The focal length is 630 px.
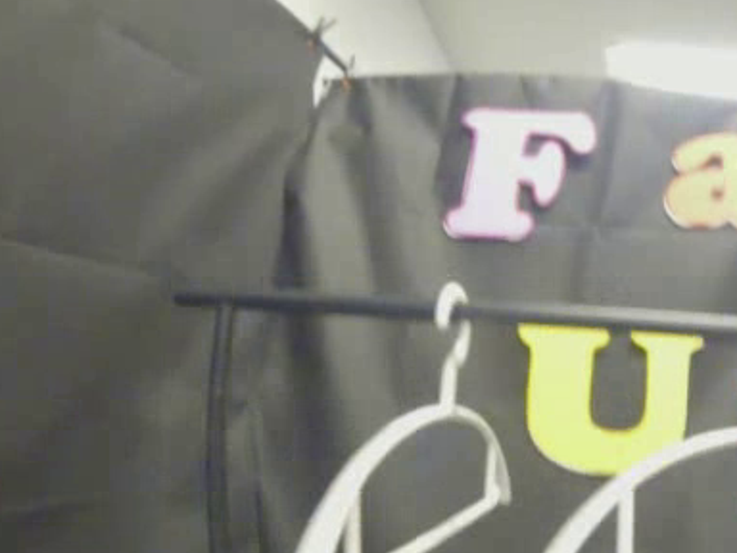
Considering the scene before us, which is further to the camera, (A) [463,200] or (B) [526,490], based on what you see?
(A) [463,200]

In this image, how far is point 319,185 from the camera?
1256 mm

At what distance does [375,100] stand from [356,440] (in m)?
0.781

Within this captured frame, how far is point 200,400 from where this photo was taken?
3.454 feet

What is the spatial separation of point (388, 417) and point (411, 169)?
0.543 meters

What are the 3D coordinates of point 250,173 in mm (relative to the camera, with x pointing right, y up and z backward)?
(-254, 232, -1225)

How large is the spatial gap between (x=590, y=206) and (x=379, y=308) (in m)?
0.777

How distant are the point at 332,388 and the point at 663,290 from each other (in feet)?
2.095

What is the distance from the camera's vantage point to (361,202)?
1.244 metres

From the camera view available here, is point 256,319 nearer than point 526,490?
No

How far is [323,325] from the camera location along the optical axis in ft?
3.730

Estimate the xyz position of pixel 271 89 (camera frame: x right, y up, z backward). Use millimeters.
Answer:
(-247, 448, -1280)

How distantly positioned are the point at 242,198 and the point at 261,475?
22.95 inches

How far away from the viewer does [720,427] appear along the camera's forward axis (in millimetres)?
912

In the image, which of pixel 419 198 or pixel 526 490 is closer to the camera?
pixel 526 490

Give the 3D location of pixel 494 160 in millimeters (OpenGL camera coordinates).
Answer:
(235, 262, -1191)

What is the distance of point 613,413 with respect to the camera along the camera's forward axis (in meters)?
0.985

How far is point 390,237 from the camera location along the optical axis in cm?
119.2

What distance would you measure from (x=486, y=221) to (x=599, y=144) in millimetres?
287

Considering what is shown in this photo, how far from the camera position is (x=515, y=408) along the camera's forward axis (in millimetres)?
1018

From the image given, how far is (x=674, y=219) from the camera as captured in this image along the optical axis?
105.2 centimetres
